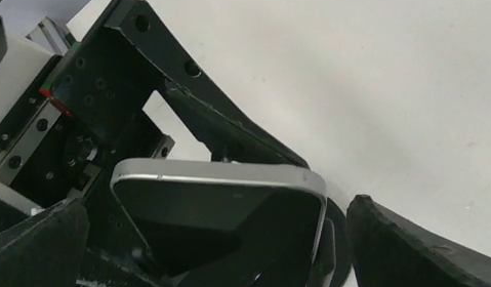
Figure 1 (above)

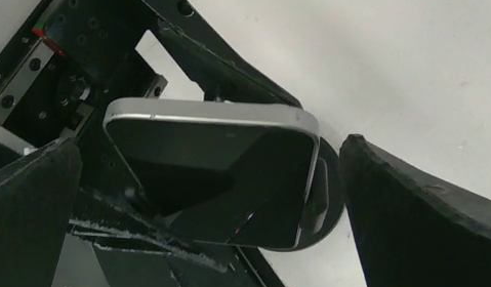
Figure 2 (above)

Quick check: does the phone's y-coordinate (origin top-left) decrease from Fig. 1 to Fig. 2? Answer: yes
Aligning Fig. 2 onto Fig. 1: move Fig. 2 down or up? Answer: down
